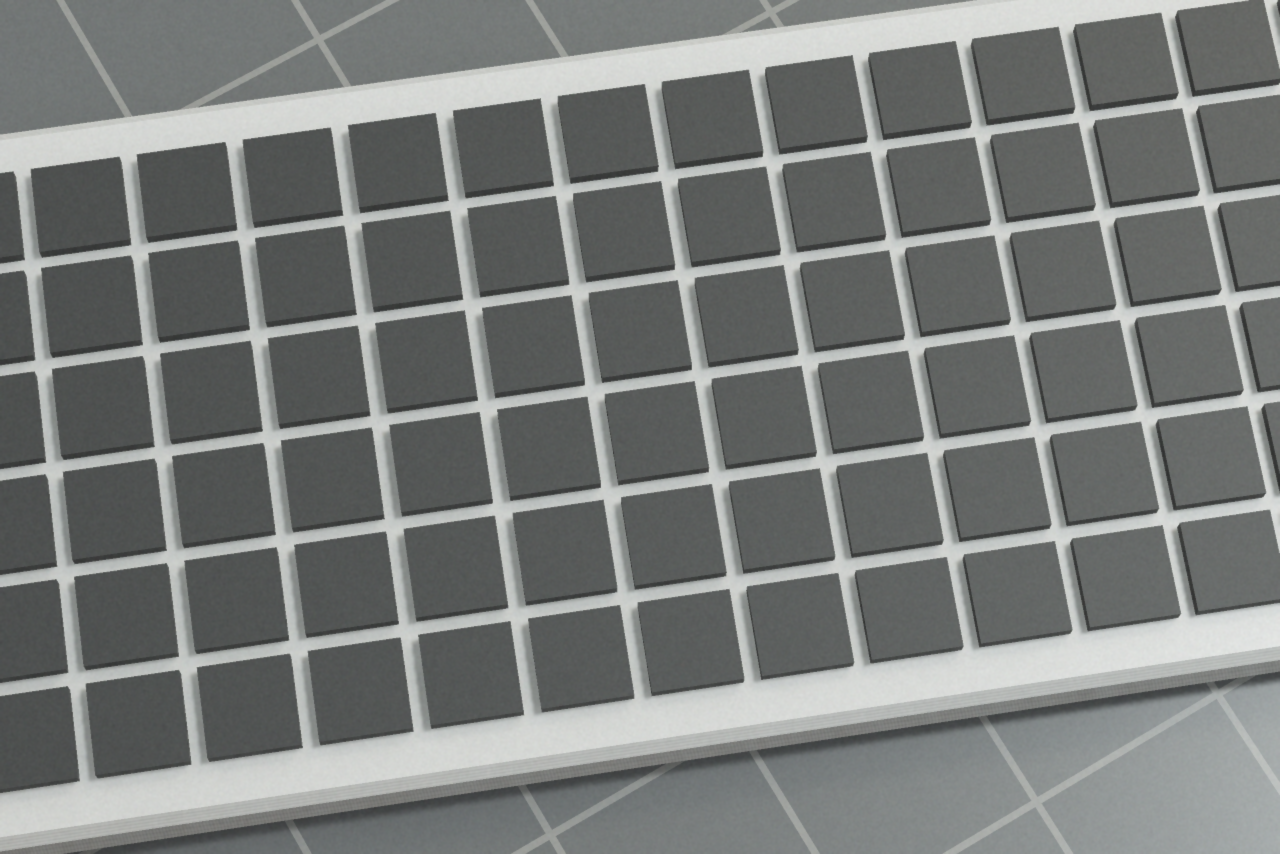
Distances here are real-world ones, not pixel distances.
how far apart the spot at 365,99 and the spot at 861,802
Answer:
154 millimetres
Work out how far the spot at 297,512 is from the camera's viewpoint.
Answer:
574 millimetres
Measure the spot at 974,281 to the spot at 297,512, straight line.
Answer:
126 millimetres
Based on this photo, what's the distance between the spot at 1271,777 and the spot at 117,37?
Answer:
250 millimetres
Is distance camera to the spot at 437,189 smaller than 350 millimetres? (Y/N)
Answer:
N
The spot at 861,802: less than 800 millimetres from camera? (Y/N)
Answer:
Y
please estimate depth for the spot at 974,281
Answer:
588 millimetres
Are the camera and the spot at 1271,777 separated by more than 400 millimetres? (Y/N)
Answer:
Y
